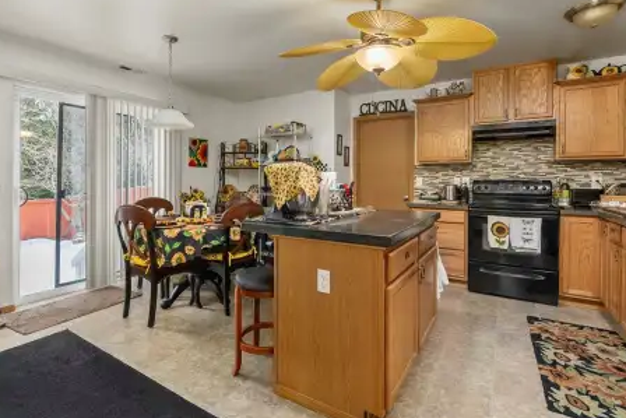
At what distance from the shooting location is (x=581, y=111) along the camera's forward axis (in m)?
3.38

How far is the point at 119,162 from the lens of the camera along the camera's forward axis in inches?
148

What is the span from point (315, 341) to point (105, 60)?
3.55m

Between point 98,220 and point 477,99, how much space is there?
4.30 m

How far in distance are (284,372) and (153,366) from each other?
0.92 meters

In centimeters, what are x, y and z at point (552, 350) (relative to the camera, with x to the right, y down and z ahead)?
(161, 95, 242)

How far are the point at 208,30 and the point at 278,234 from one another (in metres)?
2.05

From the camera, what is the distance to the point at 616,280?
269 centimetres

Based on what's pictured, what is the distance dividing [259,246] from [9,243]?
2.24m

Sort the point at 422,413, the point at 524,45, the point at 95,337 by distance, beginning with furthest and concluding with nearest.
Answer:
the point at 524,45 → the point at 95,337 → the point at 422,413

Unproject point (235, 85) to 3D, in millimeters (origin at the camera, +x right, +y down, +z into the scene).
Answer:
(-1050, -1651, 4414)

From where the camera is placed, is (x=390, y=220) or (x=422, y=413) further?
(x=390, y=220)

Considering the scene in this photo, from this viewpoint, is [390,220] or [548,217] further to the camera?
[548,217]

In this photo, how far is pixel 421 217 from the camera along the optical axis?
89.1 inches

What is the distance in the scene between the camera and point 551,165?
381 cm

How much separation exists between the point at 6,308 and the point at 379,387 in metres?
3.30

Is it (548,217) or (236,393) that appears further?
(548,217)

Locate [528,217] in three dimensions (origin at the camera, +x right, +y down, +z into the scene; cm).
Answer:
(202, 7, 330)

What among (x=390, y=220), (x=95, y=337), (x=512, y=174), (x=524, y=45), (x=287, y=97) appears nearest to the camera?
(x=390, y=220)

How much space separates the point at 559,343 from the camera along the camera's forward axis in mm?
2519

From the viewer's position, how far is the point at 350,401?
1.62 metres

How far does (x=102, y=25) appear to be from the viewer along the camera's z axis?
2.62 metres

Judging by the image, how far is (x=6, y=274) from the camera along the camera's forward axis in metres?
2.90
